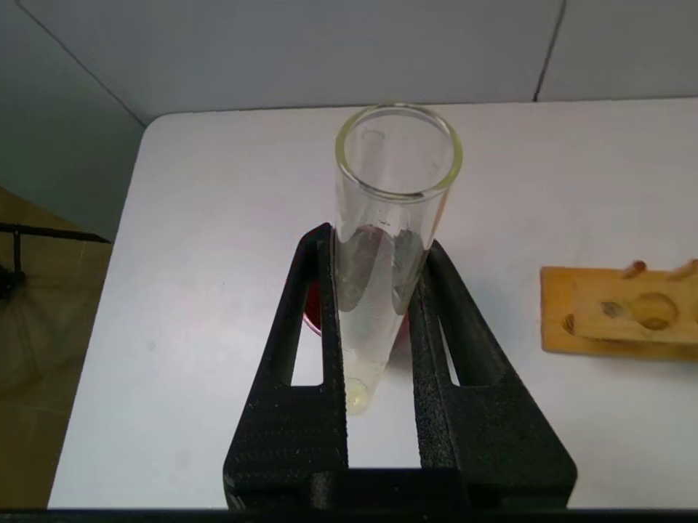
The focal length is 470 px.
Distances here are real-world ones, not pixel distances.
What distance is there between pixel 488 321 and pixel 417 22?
0.774ft

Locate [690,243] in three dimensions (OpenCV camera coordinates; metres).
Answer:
(0.261, -0.014, 0.369)

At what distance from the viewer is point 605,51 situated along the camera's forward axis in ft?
1.194

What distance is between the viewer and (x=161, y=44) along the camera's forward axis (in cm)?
39.5

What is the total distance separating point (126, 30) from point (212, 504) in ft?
1.299

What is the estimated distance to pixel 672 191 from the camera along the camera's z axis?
1.256 feet

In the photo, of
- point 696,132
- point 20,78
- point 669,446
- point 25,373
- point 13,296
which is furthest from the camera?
point 13,296

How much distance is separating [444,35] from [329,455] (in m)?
0.363

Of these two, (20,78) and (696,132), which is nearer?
(696,132)

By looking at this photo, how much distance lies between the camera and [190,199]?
18.15 inches

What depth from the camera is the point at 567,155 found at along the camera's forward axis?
16.04 inches

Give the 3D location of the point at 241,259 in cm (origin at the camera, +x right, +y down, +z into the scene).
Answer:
(-10.0, -0.2, 43.1)

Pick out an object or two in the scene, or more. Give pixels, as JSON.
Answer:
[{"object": "emptied test tube", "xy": [386, 240]}]

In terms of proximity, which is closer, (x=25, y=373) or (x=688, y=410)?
(x=688, y=410)

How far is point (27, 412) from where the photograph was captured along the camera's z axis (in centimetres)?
128.8

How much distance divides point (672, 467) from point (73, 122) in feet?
2.194

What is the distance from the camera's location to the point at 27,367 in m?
1.334

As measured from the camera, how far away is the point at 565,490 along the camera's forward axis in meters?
0.068
